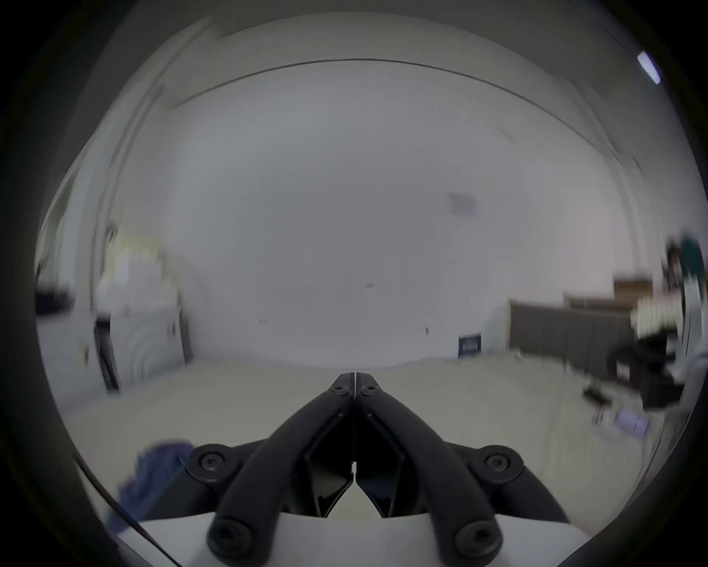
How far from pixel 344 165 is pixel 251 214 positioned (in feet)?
2.20

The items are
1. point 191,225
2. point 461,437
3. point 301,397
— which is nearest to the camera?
point 461,437

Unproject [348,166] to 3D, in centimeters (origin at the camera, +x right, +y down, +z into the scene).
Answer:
(-4.1, -75.6, 120.6)

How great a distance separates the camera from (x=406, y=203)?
1215 millimetres

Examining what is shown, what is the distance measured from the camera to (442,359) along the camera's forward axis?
3.926 feet

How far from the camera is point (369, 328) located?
118.5 centimetres

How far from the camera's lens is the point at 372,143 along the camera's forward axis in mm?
1218

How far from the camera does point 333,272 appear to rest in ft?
3.90

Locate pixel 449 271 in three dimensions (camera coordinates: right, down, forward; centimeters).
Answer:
(59.1, -7.6, 121.5)

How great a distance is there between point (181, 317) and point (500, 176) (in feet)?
8.64

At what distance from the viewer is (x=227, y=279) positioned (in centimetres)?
116.4

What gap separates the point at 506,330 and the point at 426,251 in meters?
0.79

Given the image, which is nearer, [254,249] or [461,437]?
[461,437]

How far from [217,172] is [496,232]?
206.9cm

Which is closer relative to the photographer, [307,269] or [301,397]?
[301,397]

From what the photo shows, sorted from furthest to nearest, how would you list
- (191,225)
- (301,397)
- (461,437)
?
(191,225), (301,397), (461,437)

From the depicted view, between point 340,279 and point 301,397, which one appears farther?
point 340,279

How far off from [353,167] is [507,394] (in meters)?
1.51

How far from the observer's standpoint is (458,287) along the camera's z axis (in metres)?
1.22

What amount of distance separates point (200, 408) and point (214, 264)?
94.7cm

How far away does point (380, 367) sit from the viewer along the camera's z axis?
1167 mm

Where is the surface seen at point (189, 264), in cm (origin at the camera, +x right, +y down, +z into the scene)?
(-114.0, -13.8, 114.5)

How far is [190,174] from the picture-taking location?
116.3 cm
